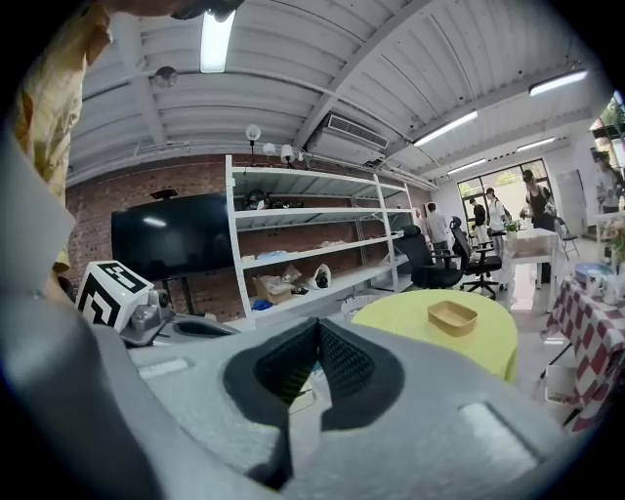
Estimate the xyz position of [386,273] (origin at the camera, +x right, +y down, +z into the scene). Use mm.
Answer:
(1462, 566, 2898)

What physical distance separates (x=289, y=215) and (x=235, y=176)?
0.656 metres

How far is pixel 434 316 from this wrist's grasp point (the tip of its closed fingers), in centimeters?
52.8

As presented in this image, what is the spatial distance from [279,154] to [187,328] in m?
2.454

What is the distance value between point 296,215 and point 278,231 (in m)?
0.494

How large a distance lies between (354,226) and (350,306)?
1499mm

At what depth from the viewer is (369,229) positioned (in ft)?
9.147

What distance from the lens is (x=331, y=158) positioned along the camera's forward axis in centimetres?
240.9

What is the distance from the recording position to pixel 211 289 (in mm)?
1499

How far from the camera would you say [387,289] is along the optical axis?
228.9 centimetres

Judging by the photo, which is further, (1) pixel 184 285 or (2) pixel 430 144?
(2) pixel 430 144

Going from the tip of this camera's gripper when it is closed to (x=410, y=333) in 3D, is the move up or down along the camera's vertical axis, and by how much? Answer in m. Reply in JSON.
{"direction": "down", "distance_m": 0.240}

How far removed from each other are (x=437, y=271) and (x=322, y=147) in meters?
2.460

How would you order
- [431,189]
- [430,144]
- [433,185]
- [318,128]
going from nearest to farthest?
[318,128] → [430,144] → [433,185] → [431,189]

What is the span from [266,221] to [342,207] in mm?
1438

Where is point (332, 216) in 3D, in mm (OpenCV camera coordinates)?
(216, -399, 1908)

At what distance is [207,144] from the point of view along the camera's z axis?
1413mm

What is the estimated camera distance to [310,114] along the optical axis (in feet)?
5.459

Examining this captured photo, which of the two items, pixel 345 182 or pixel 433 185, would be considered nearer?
pixel 345 182

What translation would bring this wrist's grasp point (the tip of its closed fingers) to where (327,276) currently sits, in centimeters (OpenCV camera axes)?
(13.6, 28.1, 151.2)

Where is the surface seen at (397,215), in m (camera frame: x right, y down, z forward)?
(1.738, -0.669, 2.886)

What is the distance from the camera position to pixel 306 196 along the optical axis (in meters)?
2.185

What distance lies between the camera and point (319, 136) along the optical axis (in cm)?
185.9

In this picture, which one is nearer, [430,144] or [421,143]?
[421,143]

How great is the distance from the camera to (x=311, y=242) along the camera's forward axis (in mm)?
2190

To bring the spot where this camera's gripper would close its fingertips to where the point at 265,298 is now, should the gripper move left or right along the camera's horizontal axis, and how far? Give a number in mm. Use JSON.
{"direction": "left", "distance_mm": 469}

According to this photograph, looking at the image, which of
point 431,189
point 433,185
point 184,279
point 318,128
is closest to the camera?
point 184,279
